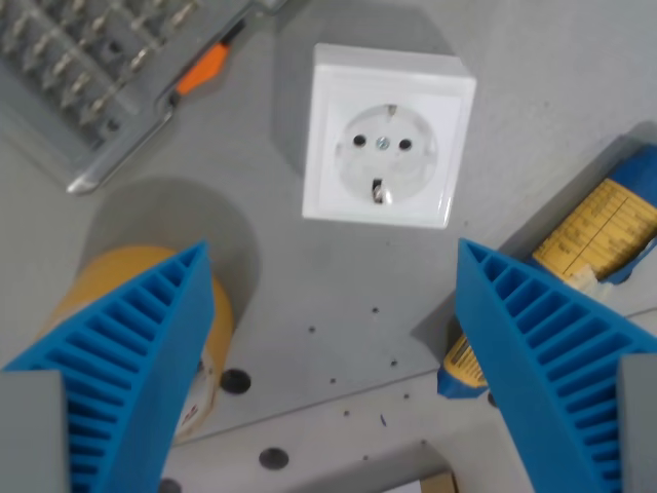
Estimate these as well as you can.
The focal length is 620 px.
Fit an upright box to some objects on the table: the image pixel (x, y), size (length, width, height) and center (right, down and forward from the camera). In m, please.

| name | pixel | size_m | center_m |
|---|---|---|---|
| white power socket | [387, 131] | [0.062, 0.060, 0.051] | [0.022, -0.049, 0.263] |

